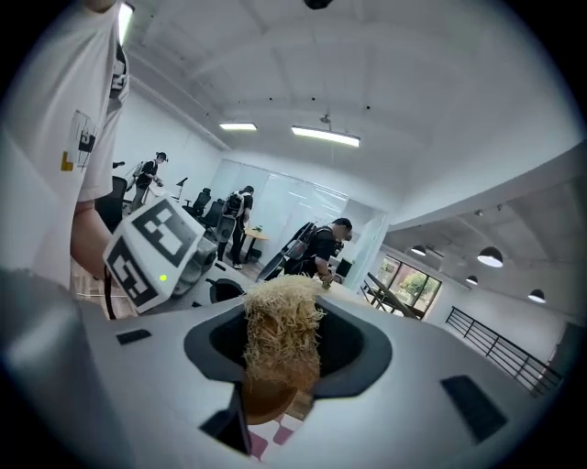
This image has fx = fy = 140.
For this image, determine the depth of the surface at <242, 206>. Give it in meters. 2.27 m
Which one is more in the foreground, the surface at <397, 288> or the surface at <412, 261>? the surface at <412, 261>
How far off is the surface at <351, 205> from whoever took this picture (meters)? 3.12 m
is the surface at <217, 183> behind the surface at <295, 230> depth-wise yes
